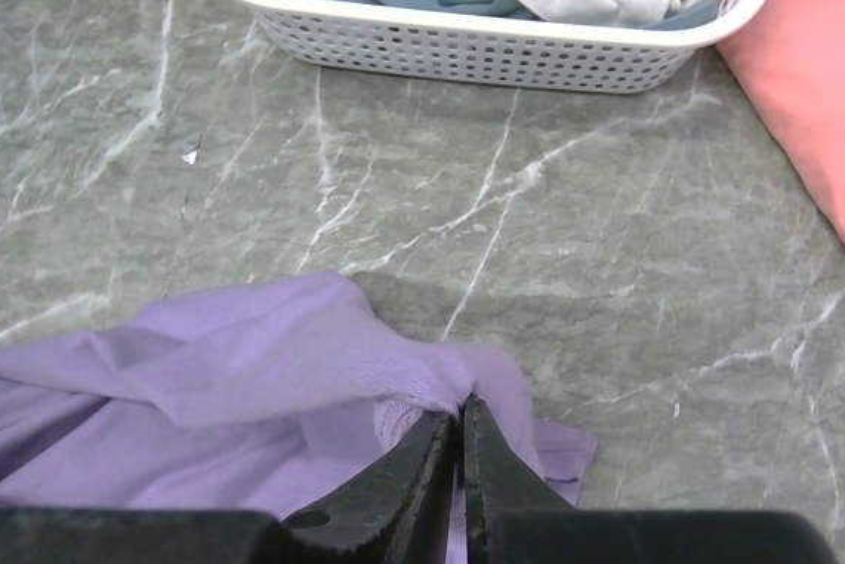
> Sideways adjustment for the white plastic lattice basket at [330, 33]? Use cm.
left by 8.8
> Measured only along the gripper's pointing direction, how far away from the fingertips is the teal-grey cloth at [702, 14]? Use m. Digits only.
0.312
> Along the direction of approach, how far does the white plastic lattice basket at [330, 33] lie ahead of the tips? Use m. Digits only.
0.290
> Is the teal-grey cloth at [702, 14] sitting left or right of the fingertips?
right
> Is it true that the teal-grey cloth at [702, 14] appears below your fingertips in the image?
no
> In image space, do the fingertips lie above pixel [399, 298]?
no
